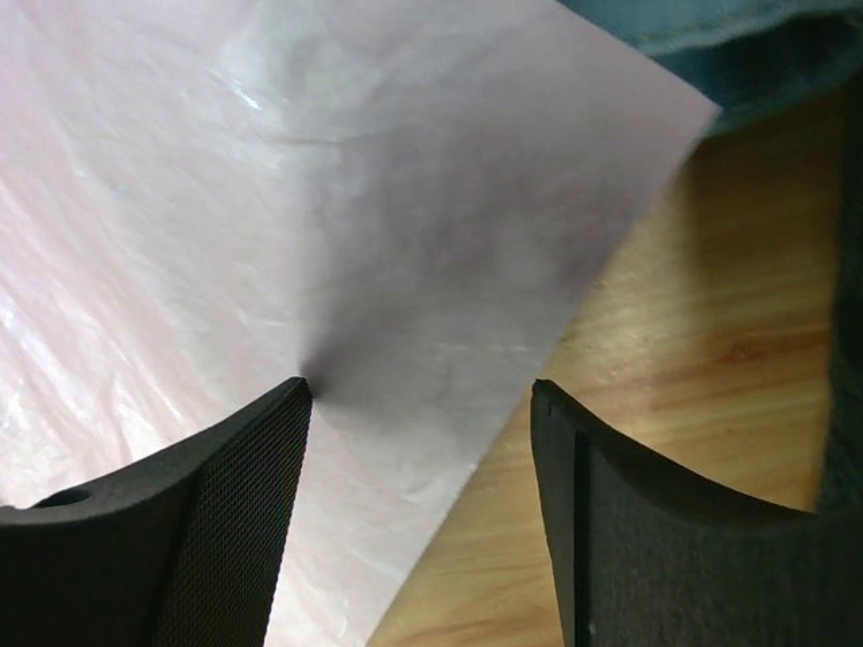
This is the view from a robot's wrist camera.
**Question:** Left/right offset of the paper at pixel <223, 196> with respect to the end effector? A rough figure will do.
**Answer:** Left 7 cm

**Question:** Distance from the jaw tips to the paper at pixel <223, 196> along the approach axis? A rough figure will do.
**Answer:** 7 cm

